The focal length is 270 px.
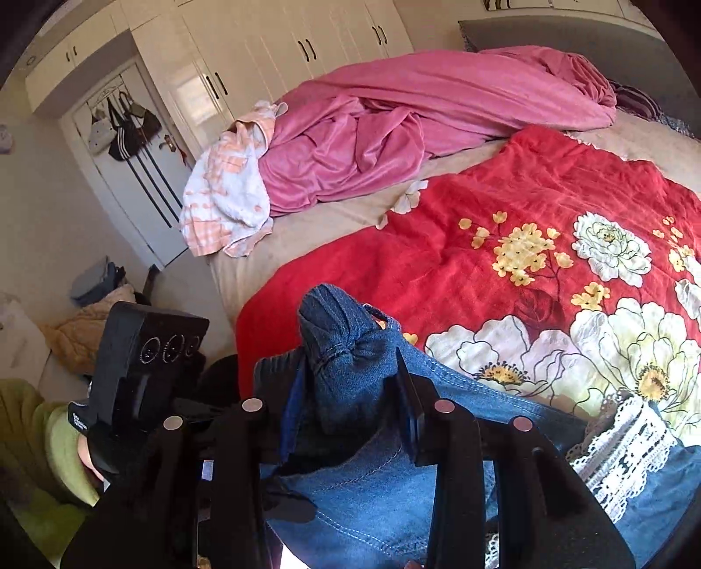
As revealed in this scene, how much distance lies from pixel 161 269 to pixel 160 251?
208 millimetres

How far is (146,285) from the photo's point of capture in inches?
82.24

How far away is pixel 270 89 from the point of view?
1.616 metres

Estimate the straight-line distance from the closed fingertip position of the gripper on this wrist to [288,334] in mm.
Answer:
157

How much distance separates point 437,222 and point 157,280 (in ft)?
9.125

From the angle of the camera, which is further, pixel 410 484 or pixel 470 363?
pixel 470 363

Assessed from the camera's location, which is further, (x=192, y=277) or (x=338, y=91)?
(x=192, y=277)

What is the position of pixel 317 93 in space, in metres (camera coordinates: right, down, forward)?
(-0.077, -0.493, 0.552)

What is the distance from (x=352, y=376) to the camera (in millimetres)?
109

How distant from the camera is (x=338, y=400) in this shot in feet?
0.360

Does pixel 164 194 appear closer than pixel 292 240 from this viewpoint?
No

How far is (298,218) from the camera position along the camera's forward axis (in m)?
0.522

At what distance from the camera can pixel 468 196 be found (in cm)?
31.4

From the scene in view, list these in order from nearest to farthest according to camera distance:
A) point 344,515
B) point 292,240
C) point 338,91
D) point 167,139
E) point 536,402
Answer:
point 344,515, point 536,402, point 292,240, point 338,91, point 167,139

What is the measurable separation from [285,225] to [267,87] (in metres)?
1.859

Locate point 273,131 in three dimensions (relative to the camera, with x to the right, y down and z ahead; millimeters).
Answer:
(-173, -364, 534)

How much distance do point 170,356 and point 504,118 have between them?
72.0 cm

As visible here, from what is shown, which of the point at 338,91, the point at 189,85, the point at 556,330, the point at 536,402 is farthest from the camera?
the point at 189,85

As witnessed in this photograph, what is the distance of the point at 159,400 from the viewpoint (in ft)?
0.449

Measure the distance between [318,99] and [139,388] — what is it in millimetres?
677

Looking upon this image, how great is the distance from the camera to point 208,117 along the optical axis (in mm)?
1528

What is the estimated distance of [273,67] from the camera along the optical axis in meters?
1.510

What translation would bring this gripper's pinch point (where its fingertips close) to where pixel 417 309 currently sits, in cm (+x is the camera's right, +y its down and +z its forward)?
(6.3, -1.7, 11.3)

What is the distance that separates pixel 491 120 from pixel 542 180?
0.257m

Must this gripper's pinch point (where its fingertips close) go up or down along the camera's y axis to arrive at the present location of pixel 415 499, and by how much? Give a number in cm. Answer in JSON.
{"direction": "down", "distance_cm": 6.8}

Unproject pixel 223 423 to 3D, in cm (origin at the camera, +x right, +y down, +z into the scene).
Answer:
(-3.6, 3.9, 6.5)

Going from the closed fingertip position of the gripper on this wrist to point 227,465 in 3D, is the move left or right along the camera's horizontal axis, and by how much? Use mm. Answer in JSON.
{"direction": "left", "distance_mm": 30}
